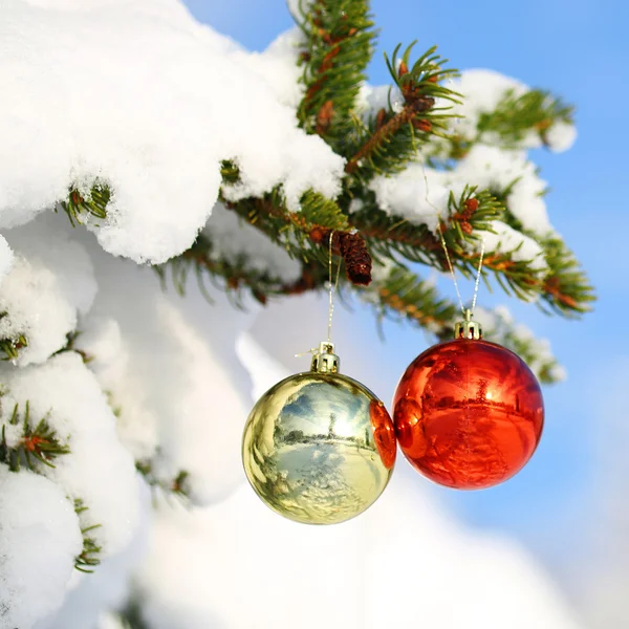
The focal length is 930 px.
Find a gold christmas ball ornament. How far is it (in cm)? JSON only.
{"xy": [318, 446], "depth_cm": 35.4}
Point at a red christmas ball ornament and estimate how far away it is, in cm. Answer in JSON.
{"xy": [469, 411], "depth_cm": 36.5}
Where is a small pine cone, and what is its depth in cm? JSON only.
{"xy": [355, 259], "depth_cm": 36.5}
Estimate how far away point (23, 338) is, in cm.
37.7
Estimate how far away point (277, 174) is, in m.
0.40
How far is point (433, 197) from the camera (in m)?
0.42
